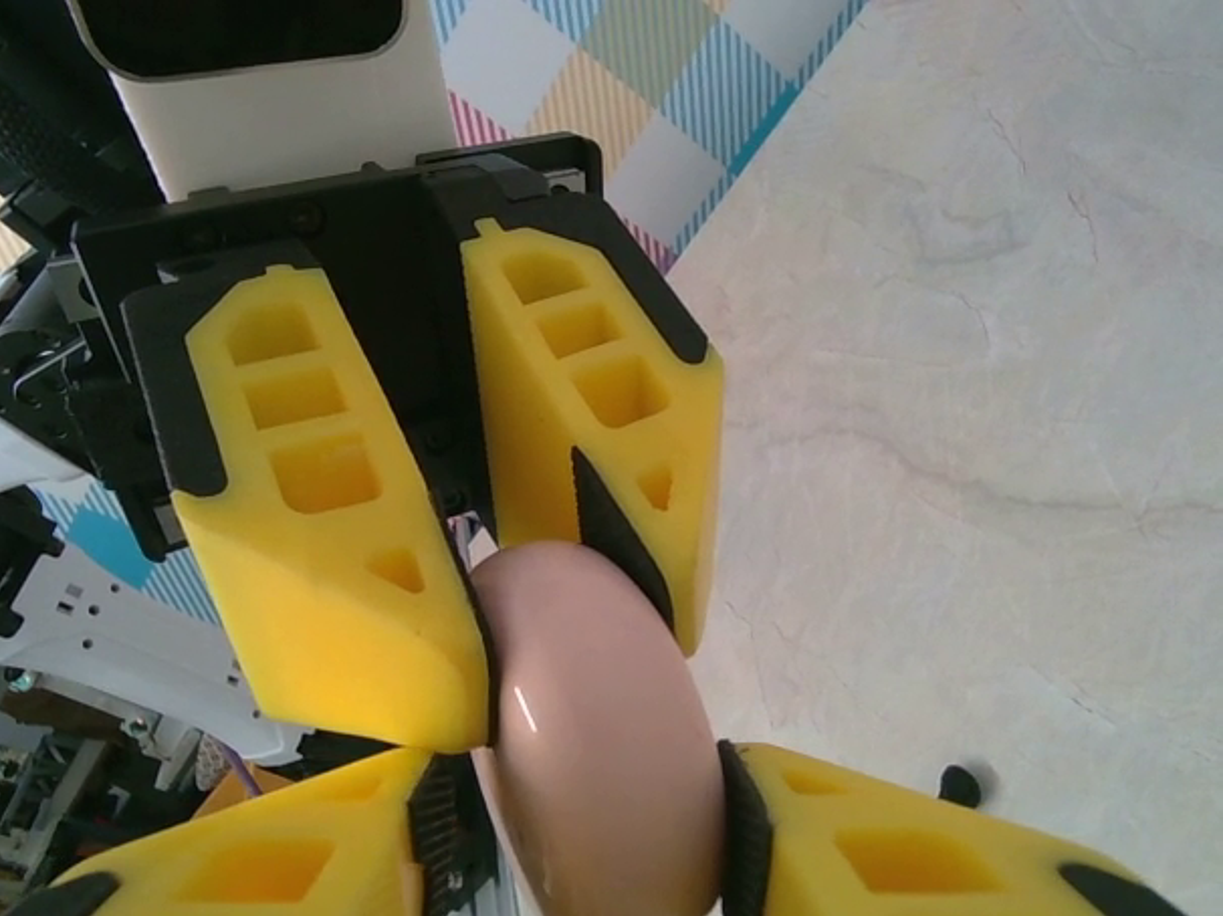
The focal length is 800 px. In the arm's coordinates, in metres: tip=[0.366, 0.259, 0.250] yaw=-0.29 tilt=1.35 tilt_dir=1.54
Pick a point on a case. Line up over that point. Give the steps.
Case: at (598, 828)
Spot straight below the gripper: (580, 786)
Error right in the picture ~ 0.012 m
Error up in the picture ~ -0.010 m
Picture right, in the arm's axes = (cos(yaw), sin(yaw)) = (cos(-0.29), sin(-0.29)) = (0.958, -0.286)
Picture up, in the arm's axes = (-sin(yaw), cos(yaw)) = (0.286, 0.958)
Move = error right * picture right + error up * picture up = 0.012 * (0.958, -0.286) + (-0.010) * (0.286, 0.958) = (0.009, -0.013) m
Target = tip + move = (0.366, 0.259) + (0.009, -0.013) = (0.375, 0.246) m
Distance to move = sqrt(0.009**2 + (-0.013)**2) = 0.016 m
Already lined up (within 0.02 m)? 0.016 < 0.02, so yes
